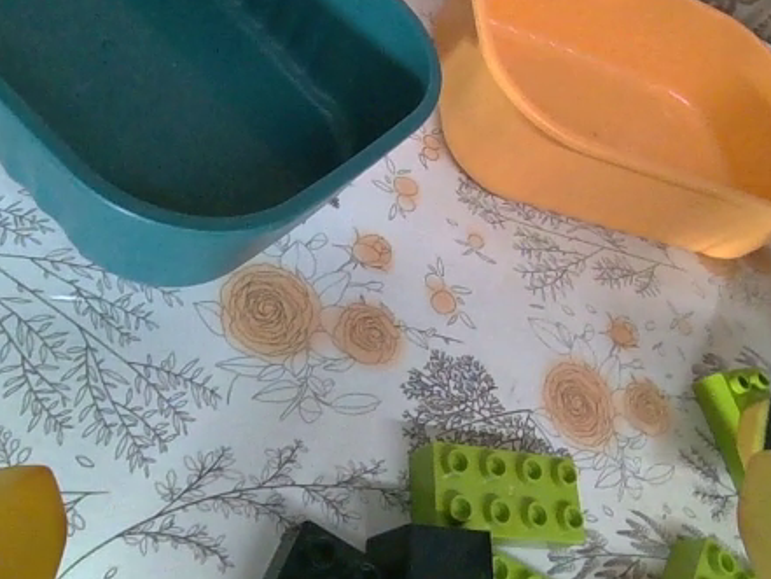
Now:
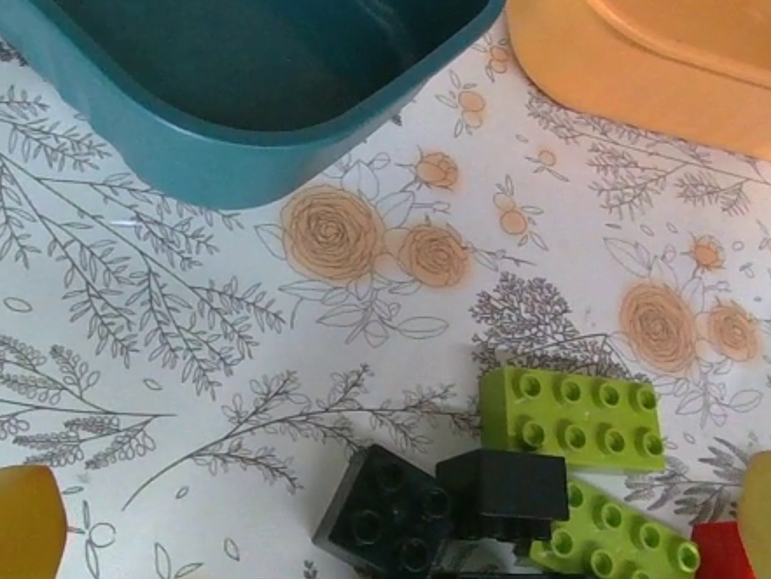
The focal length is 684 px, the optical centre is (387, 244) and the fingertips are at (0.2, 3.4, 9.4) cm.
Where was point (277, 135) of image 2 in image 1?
[222, 220]
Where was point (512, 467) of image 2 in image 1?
[440, 542]
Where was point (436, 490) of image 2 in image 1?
[366, 566]
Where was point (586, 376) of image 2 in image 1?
[511, 451]
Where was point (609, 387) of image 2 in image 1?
[532, 462]
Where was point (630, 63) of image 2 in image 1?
[550, 157]
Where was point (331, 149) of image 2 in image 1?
[273, 233]
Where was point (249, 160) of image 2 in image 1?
[193, 242]
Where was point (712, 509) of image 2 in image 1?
out of view
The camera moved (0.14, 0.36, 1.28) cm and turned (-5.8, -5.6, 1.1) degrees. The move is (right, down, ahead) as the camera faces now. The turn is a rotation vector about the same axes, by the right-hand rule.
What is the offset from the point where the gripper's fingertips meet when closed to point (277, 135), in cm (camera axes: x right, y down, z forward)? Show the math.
Match in image 1: (222, 220)
Lens distortion: small
Without the rotation = (222, 220) rotated by (5.8, 5.6, -1.1) degrees = (289, 154)
Disparity in y = 154 - 135 = 19 px
Pixels from centre = 154 - 244 = -90 px
Depth = (focal length * move down - pixels from centre * move ahead) / disparity = (684 * 0.36 - (-90) * 1.28) / 19 = (246.24 - (-115.2)) / 19 = 361.44 / 19 = 19.0 cm
Right of the camera = (x - centre x) * depth / focal length = (277 - 387) * 19.0 / 684 = -3.1 cm
Down from the camera = (y - centre y) * depth / focal length = (135 - 244) * 19.0 / 684 = -3.0 cm
Offset = (right, down, depth) - fingertips = (-3.1, -3.0, 19.0) - (0.2, 3.4, 9.4) = (-3.3, -6.4, 9.6) cm
Would the fingertips close on that exact spot? no
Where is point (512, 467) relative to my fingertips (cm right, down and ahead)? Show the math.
Match in image 1: (440, 542)
Lens distortion: small
Without the rotation = (440, 542) rotated by (5.8, 5.6, -1.1) degrees = (510, 464)
Disparity in y = 464 - 467 = -3 px, too small to triangulate
Depth: about 20.6 cm
Right of the camera = (x - centre x) * depth / focal length = (512 - 387) * 20.6 / 684 = 3.8 cm
Down from the camera = (y - centre y) * depth / focal length = (467 - 244) * 20.6 / 684 = 6.7 cm
Offset = (right, down, depth) - fingertips = (3.8, 6.7, 20.6) - (0.2, 3.4, 9.4) = (3.6, 3.3, 11.2) cm
Would the fingertips close on that exact spot? no
